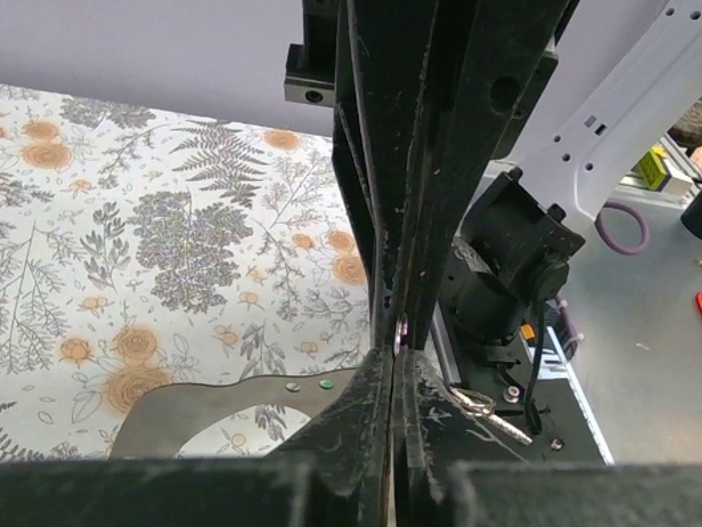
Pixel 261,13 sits 635mm from the camera.
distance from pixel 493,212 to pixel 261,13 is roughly 363mm
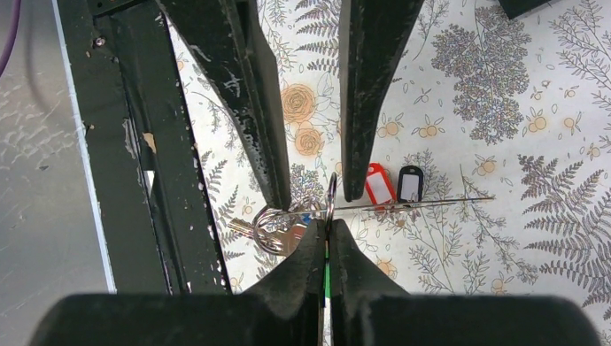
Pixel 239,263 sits 384mm from the camera.
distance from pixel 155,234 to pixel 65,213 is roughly 112mm
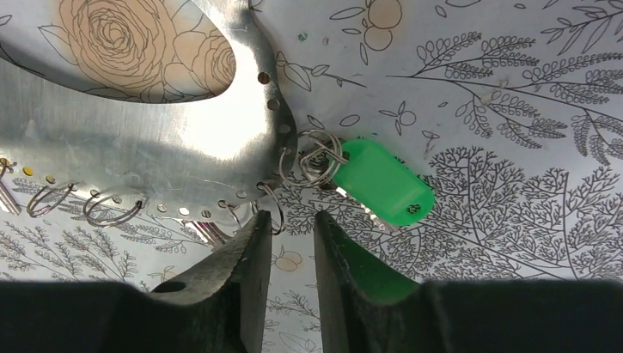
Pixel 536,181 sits 142mm from the camera.
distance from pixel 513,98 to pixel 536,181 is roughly 37mm
